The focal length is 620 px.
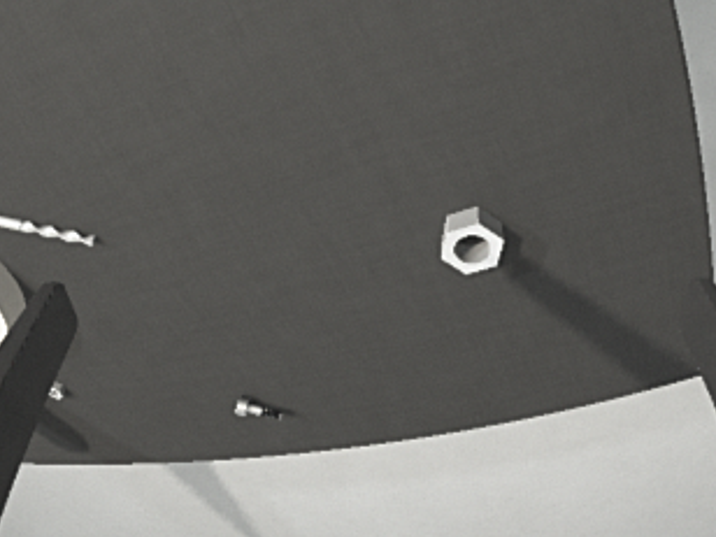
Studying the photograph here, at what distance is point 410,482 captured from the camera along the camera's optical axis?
183.3cm

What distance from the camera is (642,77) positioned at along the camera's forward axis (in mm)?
168

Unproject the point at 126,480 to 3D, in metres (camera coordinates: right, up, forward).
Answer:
(-0.864, -0.817, 2.146)

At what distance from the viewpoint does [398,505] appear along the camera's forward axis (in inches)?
76.67

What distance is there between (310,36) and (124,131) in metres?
0.079

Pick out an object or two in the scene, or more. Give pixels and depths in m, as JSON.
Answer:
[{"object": "bolt", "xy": [254, 407], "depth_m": 0.294}, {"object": "nut", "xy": [477, 252], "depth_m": 0.215}]

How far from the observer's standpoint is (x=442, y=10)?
0.538ft

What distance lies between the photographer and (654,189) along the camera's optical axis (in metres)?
0.193

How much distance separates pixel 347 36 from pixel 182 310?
14.5cm

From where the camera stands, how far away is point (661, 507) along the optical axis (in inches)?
72.93

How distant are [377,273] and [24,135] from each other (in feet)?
0.486

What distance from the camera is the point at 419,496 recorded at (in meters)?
1.889

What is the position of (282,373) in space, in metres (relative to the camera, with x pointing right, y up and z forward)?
(-0.035, -0.048, 0.281)

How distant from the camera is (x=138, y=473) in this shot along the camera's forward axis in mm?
2083
